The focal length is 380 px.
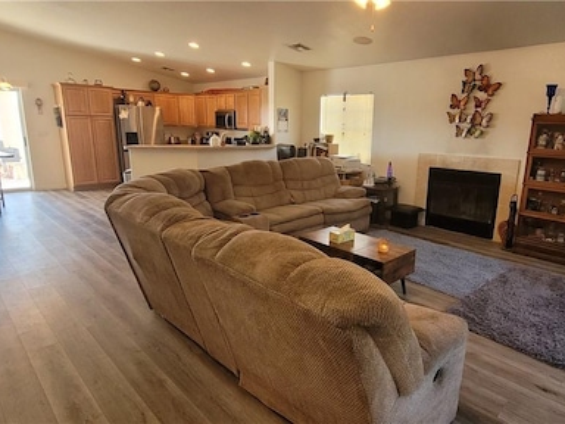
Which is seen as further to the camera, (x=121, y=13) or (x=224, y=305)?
(x=121, y=13)

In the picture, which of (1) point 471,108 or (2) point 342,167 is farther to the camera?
(2) point 342,167

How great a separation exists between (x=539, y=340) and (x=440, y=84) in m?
3.55

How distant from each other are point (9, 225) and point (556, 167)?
671 cm

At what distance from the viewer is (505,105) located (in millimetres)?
4249

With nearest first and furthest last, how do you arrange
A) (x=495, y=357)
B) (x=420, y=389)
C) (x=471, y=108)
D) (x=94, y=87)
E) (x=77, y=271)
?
(x=420, y=389), (x=495, y=357), (x=77, y=271), (x=471, y=108), (x=94, y=87)

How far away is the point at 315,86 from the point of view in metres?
6.39

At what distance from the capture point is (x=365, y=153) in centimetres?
598

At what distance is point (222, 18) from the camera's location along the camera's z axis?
4498mm

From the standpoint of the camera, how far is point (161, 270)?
217cm

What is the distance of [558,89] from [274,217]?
11.1 ft

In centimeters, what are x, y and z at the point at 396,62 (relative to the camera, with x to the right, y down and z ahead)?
(164, -212, 522)

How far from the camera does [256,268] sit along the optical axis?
1.30 m

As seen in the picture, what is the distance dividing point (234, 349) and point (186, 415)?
0.38 metres

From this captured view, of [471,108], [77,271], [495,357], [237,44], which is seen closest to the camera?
[495,357]

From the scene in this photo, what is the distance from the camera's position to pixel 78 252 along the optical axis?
4181mm

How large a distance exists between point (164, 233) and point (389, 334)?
3.86ft

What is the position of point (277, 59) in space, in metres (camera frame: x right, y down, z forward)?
(-0.05, -2.38, 5.93)

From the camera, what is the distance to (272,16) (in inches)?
164

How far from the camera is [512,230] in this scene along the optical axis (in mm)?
4211

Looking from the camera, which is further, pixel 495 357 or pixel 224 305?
pixel 495 357

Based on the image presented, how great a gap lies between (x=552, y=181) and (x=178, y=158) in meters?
4.43

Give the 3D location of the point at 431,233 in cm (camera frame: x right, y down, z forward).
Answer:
(202, 29, 489)
